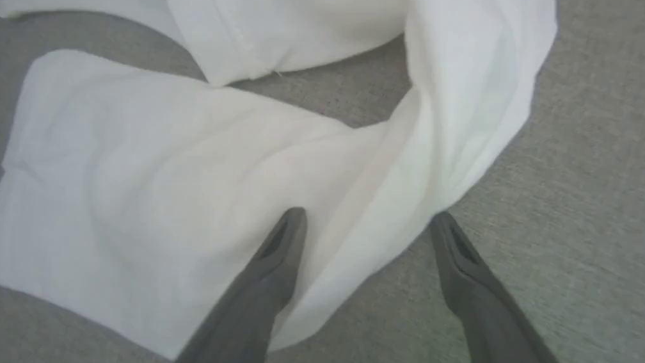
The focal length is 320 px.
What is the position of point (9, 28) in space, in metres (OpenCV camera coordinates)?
(-0.149, -0.073, 0.159)

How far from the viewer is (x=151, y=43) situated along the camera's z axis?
0.144 metres

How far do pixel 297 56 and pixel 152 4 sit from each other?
0.075 meters

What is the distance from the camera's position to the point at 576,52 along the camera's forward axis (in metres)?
0.105

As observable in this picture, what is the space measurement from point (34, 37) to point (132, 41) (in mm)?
52

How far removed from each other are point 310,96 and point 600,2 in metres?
0.114

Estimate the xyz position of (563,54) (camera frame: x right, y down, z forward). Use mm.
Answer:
(88, -47, 106)

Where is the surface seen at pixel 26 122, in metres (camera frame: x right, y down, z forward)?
(-0.129, -0.026, 0.147)

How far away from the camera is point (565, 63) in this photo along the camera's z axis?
0.105 m

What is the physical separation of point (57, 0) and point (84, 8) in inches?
0.63

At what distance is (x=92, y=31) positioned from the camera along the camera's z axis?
0.496 ft

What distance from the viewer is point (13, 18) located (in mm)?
160

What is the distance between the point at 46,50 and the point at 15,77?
1.8cm

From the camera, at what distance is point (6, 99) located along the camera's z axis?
15.1cm

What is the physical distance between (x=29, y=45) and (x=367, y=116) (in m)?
0.161

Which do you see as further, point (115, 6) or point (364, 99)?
point (115, 6)

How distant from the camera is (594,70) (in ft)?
0.334

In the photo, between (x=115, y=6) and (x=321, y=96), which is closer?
(x=321, y=96)

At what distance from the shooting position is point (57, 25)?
155 mm

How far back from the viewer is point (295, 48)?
0.120 metres
